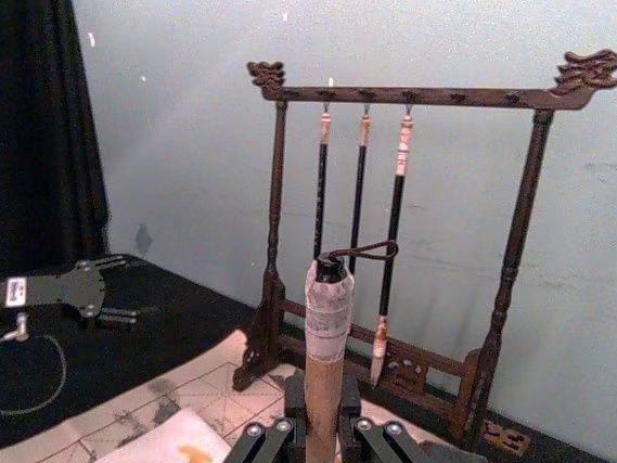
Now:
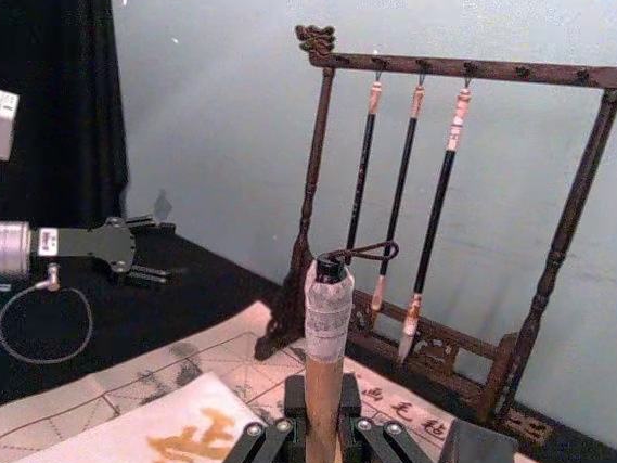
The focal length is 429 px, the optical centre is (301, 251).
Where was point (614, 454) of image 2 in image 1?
[590, 460]
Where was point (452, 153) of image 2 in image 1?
[402, 178]
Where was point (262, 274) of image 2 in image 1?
[243, 301]
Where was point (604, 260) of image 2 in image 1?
[561, 269]
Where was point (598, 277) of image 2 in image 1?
[557, 285]
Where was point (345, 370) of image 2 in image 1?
hidden
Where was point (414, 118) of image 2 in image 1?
[364, 146]
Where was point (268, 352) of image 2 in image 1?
[246, 383]
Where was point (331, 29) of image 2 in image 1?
[280, 64]
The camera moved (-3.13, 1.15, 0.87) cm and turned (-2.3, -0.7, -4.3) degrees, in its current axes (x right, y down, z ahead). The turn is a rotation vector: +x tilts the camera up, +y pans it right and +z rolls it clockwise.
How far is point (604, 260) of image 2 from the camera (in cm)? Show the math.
Match in image 1: (561, 269)
Lens distortion: small
Corrected for the turn = (561, 269) rotated by (2.3, 0.7, 4.3) degrees = (566, 272)
Parallax in x = 566 - 604 = -38 px
Pixels from centre = 566 - 301 = 265 px
Depth = (focal length · move right - pixels from centre · move ahead) / parallax = (429 · (-3.13) - 265 · 0.87) / (-38) = (-1342.77 - 230.55) / (-38) = -1573.32 / (-38) = 41.4 cm
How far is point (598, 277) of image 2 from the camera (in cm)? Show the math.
Match in image 1: (557, 285)
Lens distortion: small
Corrected for the turn = (557, 285) rotated by (2.3, 0.7, 4.3) degrees = (561, 287)
Parallax in x = 561 - 598 = -37 px
Pixels from centre = 561 - 301 = 260 px
Depth = (focal length · move right - pixels from centre · move ahead) / parallax = (429 · (-3.13) - 260 · 0.87) / (-37) = (-1342.77 - 226.2) / (-37) = -1568.97 / (-37) = 42.4 cm
